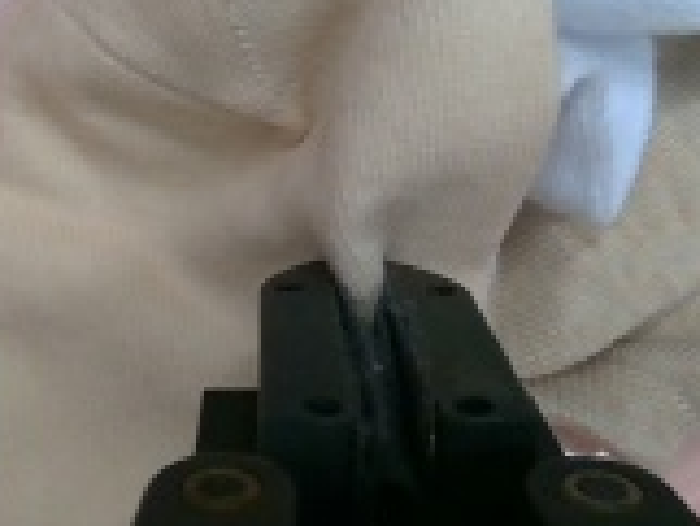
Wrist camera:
What is the depth value of point (x=536, y=2)? Tell me briefly.
That's 8.9 centimeters.
ok so the beige sock at (x=228, y=184) and point (x=602, y=297), which one is further away from the camera in this shot
Tell me briefly.
I'd go with point (x=602, y=297).
what depth is point (x=189, y=223) at
Tell me briefly.
10.2 centimeters.
